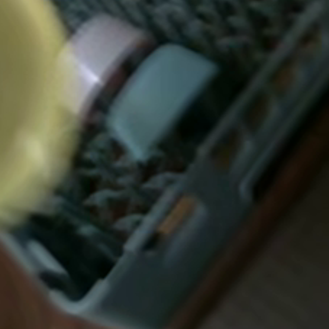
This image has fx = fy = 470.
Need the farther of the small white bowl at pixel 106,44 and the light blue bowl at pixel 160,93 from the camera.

The small white bowl

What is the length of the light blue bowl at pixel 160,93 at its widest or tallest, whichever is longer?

0.101 m

